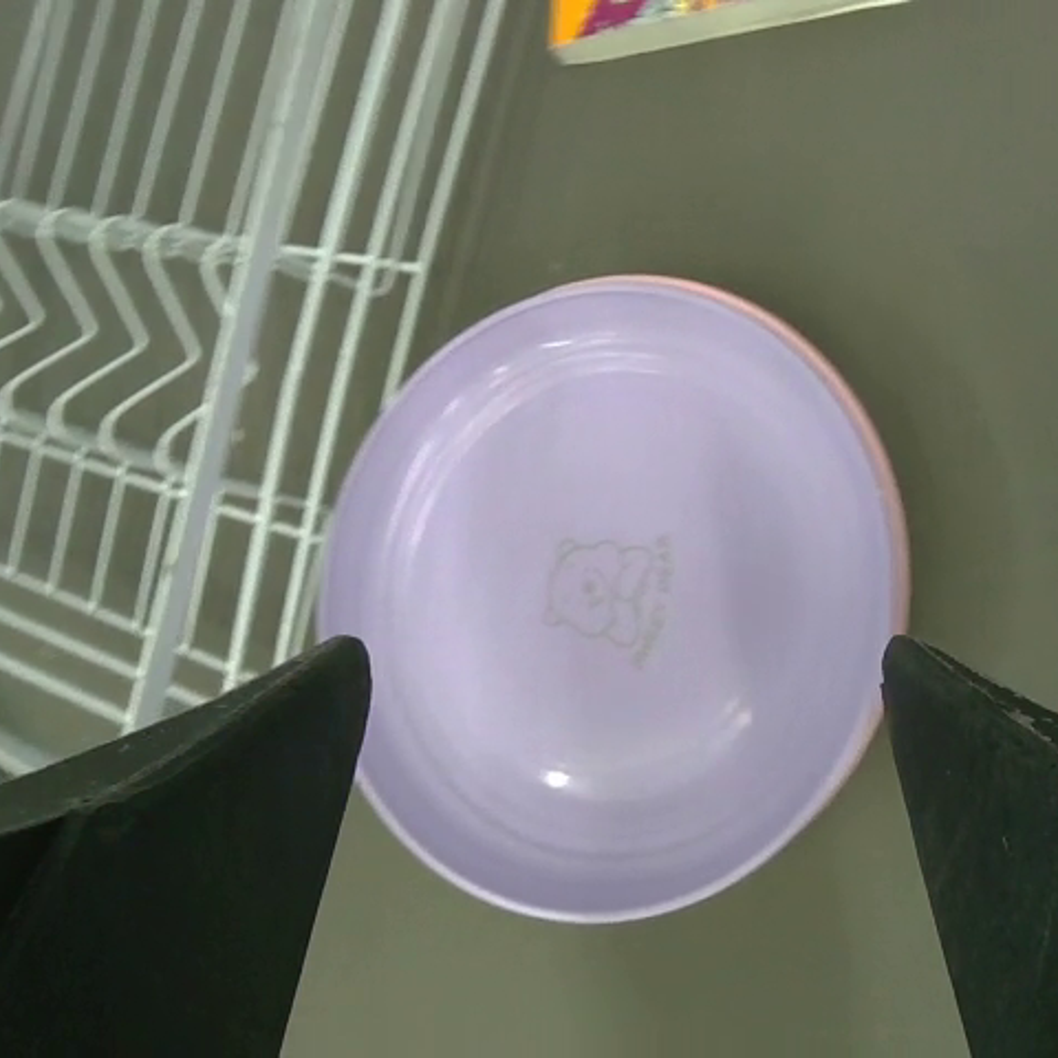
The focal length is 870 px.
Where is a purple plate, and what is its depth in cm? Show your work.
Pixel: (613, 567)
Endpoints: (538, 299), (697, 900)
Span in the image = √((697 − 538)² + (900 − 299)²) = 622 px
Actual span ≈ 19.4 cm
Depth = focal length × actual span ÷ span in the image = 870 × 19.4 ÷ 622 = 27.1 cm
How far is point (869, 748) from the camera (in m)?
0.276
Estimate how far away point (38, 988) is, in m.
0.067
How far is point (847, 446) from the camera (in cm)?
24.6
